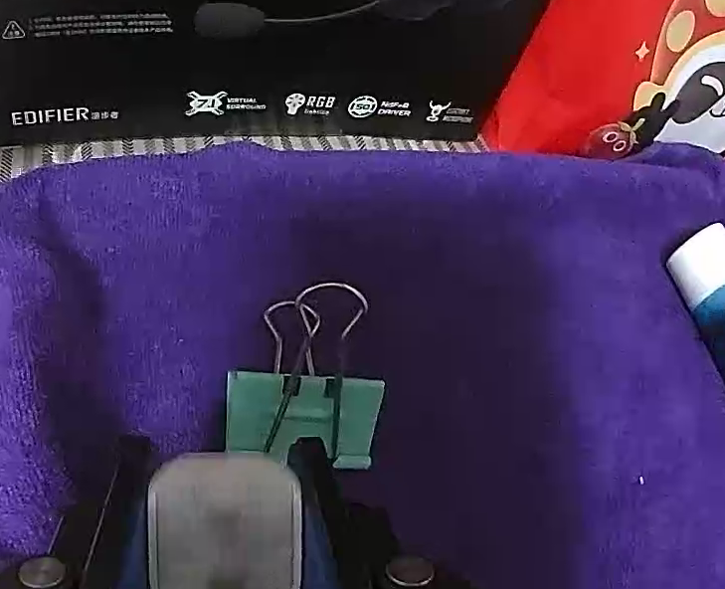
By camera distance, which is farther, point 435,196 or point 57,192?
point 435,196

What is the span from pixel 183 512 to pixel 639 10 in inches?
9.16

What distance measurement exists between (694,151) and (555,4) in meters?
0.112

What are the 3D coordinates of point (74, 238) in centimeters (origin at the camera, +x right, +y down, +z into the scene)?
(-7.9, -1.6, 15.4)

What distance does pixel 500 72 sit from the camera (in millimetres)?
241

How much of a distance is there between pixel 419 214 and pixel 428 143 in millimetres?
69

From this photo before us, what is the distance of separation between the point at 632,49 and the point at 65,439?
0.802ft

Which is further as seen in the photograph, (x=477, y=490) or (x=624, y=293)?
(x=624, y=293)

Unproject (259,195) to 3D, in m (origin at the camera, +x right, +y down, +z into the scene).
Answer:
(-0.031, -0.030, 0.179)

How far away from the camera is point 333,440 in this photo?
0.162 metres

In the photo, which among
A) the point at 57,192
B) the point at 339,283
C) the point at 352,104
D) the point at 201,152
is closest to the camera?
the point at 57,192

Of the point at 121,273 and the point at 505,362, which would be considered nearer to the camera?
the point at 121,273

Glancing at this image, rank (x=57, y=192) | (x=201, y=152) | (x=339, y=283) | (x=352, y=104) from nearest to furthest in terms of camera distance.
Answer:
1. (x=57, y=192)
2. (x=201, y=152)
3. (x=339, y=283)
4. (x=352, y=104)

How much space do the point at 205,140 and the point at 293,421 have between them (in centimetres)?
12.0

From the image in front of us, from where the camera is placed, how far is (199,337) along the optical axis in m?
0.174

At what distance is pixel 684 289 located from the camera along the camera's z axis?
0.842 ft

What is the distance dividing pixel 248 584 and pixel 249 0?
0.549ft

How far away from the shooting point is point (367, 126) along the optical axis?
0.808 ft

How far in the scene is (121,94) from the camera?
192mm

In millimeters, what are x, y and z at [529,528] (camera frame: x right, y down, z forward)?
(56, 72, 179)

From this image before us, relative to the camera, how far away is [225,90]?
20.6cm

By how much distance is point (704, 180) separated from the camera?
0.873 feet

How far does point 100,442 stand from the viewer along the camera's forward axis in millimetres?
140
